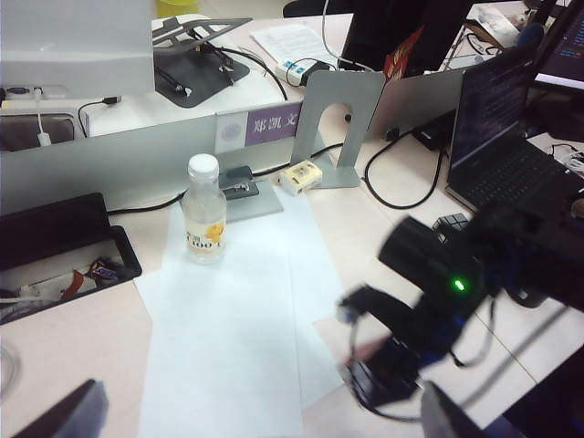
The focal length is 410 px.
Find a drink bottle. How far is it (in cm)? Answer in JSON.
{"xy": [204, 210], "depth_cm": 60.9}
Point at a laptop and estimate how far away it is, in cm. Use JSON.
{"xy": [502, 137], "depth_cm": 105.6}
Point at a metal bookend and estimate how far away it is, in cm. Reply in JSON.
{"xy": [338, 114], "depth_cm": 106.9}
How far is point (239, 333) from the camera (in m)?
0.629
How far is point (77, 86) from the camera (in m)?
0.691
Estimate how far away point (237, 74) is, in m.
1.010
